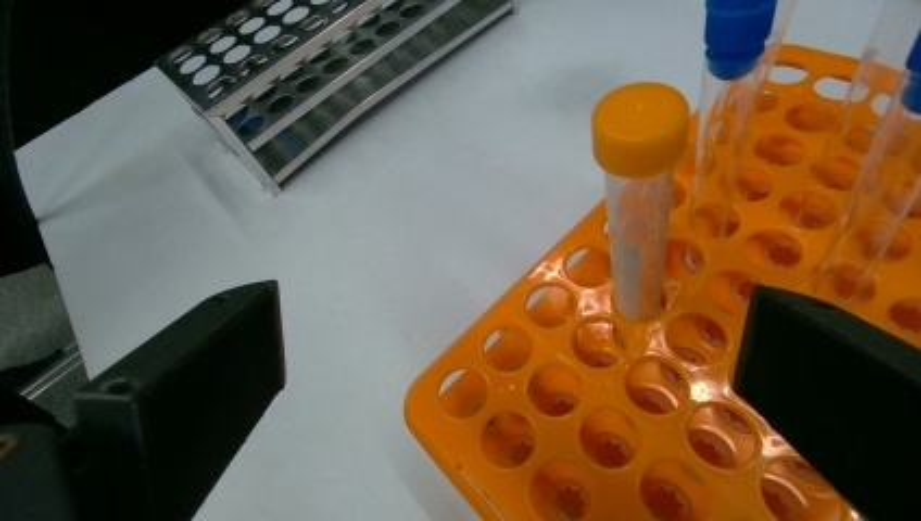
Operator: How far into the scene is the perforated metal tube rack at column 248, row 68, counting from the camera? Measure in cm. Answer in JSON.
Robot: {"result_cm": 28.6}
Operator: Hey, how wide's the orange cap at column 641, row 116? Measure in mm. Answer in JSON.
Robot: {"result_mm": 19}
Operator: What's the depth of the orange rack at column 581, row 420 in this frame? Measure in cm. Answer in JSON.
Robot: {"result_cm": 15.0}
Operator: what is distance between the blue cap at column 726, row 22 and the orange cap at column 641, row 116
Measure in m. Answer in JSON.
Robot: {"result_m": 0.043}
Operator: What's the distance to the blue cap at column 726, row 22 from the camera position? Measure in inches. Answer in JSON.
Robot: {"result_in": 4.6}
